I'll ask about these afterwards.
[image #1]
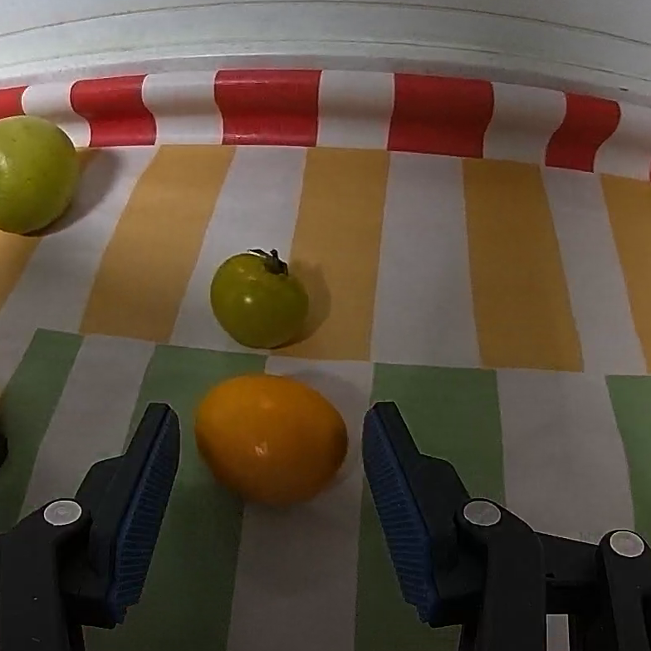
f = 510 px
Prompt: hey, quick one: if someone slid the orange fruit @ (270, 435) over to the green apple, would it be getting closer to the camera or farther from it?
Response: farther

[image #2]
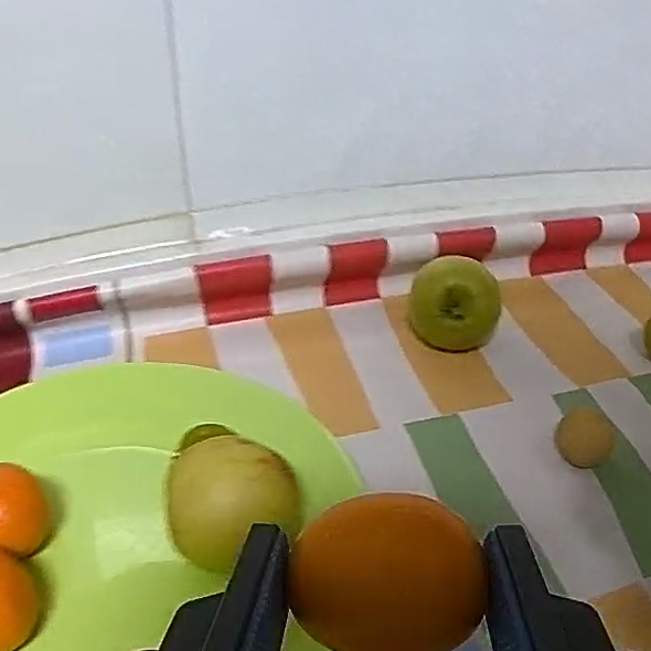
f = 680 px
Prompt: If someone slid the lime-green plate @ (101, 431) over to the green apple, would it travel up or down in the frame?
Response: up

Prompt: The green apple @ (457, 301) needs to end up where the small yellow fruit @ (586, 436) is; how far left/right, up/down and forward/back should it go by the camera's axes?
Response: 51 millimeters right / 63 millimeters down / 57 millimeters back

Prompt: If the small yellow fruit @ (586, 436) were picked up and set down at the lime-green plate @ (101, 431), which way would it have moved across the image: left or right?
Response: left

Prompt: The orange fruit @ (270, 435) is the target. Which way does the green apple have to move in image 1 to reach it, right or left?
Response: right

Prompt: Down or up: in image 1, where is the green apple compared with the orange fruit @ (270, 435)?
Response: up

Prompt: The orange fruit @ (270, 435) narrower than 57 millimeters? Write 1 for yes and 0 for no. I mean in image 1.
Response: 1

